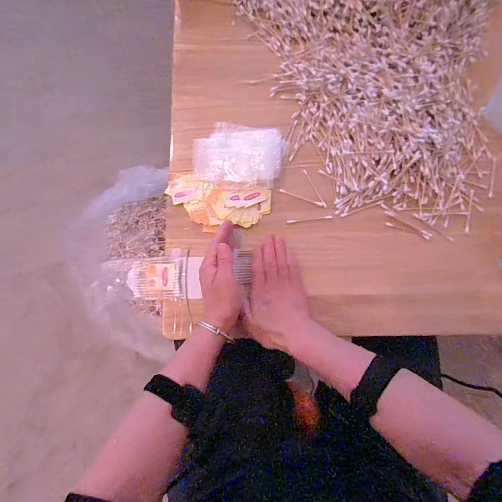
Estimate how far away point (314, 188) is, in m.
0.479
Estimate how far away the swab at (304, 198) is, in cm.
47.8
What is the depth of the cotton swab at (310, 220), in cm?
47.1
